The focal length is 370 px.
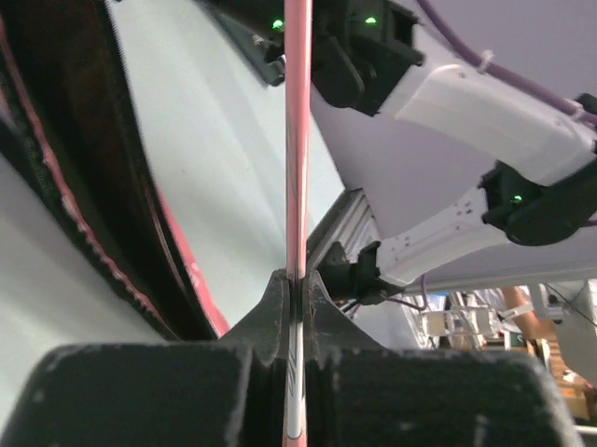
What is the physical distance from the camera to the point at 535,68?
23.03 inches

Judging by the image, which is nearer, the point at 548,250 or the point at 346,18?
the point at 346,18

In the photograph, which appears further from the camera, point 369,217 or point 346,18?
point 369,217

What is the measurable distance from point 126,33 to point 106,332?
324 mm

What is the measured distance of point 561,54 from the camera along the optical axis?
561 mm

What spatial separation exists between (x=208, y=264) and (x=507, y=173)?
1.175 feet

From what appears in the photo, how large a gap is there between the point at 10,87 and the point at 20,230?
11.3 cm

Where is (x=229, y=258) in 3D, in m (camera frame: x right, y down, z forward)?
(-0.098, 0.039, 0.489)

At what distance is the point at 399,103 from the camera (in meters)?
0.28

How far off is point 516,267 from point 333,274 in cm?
37.9

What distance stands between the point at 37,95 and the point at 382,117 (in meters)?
0.64

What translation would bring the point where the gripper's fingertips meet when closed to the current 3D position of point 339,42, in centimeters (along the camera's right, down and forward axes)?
(2.6, -14.2, 9.1)

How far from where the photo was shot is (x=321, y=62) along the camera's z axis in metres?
0.25

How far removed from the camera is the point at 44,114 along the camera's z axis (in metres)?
0.28

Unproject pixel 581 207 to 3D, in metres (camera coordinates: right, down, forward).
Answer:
(0.253, -0.021, 0.329)

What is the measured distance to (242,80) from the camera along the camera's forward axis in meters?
0.57

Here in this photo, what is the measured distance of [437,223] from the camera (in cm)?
47.8

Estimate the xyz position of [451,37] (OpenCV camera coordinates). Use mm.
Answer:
(111, -144, 269)

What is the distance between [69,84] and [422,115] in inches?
10.99

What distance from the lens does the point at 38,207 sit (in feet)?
1.03

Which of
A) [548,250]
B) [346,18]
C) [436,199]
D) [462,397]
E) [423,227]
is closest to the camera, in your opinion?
[462,397]

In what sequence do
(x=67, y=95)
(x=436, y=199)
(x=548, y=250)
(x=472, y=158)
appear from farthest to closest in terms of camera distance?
(x=436, y=199) → (x=472, y=158) → (x=548, y=250) → (x=67, y=95)

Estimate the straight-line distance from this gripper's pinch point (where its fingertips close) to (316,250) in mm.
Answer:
526

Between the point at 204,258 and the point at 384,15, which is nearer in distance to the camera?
the point at 384,15

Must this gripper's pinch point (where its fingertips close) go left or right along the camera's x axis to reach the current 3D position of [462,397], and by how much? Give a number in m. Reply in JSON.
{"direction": "right", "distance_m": 0.016}

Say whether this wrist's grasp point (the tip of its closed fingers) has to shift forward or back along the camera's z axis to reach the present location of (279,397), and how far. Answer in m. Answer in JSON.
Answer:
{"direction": "back", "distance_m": 0.094}

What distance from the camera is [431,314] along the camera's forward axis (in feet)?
3.44
